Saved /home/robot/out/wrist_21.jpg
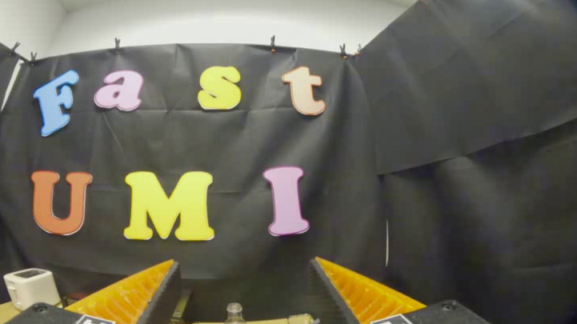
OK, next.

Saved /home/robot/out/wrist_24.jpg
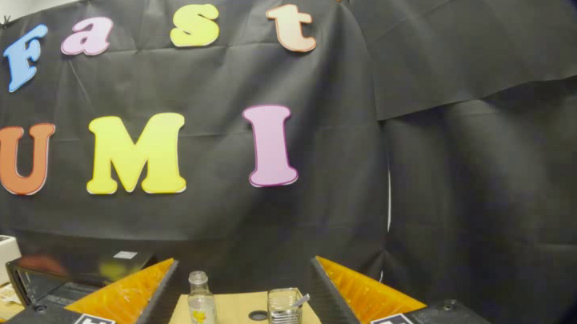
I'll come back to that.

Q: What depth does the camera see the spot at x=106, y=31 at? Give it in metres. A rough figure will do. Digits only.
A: 0.73
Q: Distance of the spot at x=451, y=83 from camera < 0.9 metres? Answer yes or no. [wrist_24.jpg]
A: Yes
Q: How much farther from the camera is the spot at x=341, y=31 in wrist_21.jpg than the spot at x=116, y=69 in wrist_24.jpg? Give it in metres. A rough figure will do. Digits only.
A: 1.20
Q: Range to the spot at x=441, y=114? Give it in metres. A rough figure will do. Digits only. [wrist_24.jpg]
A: 0.70
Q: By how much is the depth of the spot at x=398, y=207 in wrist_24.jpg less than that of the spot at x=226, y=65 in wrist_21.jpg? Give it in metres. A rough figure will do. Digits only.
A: 0.29
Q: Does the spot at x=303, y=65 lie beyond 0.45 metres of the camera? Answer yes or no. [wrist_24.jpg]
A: Yes
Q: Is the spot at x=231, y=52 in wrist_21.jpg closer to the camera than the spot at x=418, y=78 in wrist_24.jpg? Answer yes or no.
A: No
